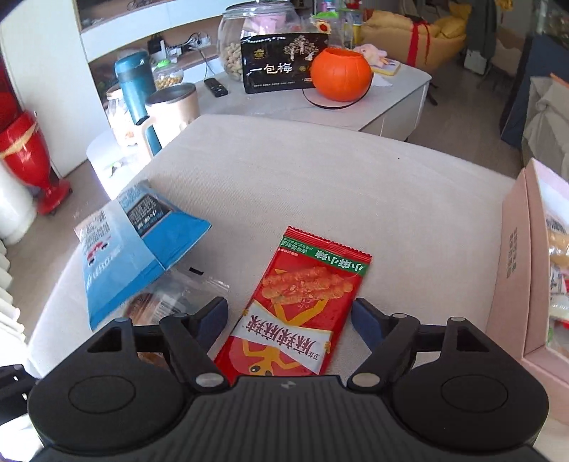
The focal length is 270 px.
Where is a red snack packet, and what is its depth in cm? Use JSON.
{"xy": [287, 331], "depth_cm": 14.3}
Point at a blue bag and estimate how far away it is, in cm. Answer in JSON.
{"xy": [139, 235], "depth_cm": 15.4}
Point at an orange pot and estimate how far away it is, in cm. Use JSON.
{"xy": [340, 74], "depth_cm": 50.9}
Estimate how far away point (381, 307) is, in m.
0.157
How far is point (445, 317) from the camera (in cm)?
14.9
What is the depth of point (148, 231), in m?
0.155
